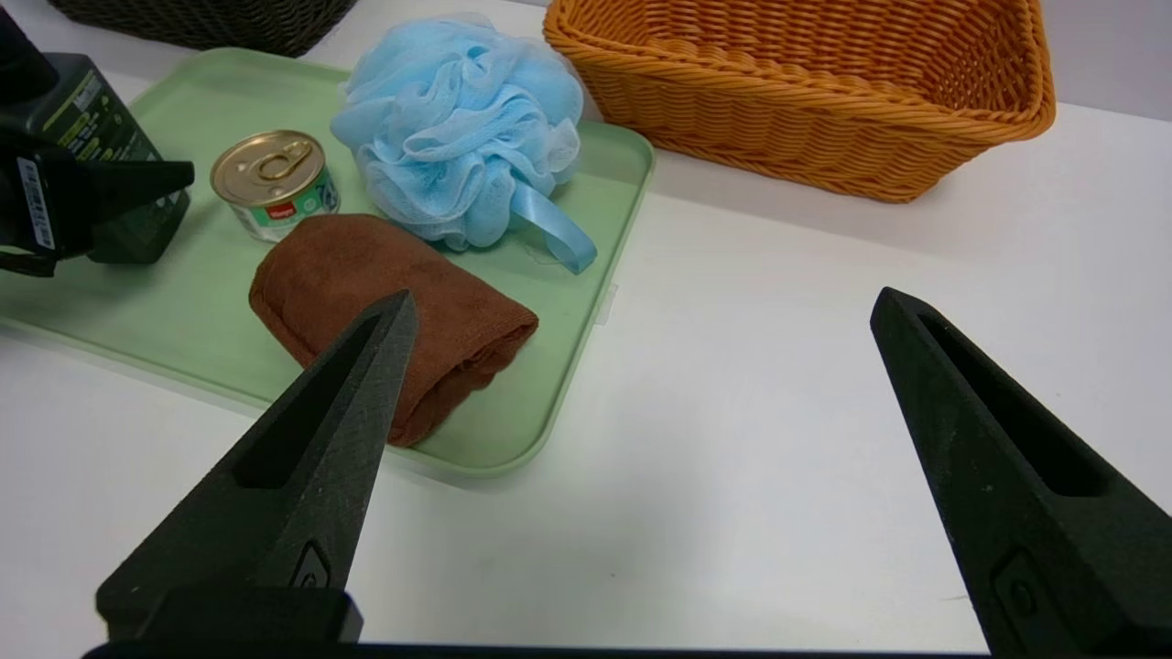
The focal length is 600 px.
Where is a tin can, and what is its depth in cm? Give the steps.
Position in the image: (274, 178)
Edge pixels: (229, 206), (325, 157)
Apparent span = sqrt((325 - 229)^2 + (206 - 157)^2) = 108 px
Actual span: about 6.0 cm
Distance = focal length * actual span / apparent span = 600 * 6.0 / 108 = 33.3 cm
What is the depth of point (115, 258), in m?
0.34
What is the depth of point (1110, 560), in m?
0.06
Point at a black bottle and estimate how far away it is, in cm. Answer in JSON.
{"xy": [92, 120], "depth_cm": 30.7}
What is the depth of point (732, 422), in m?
0.30
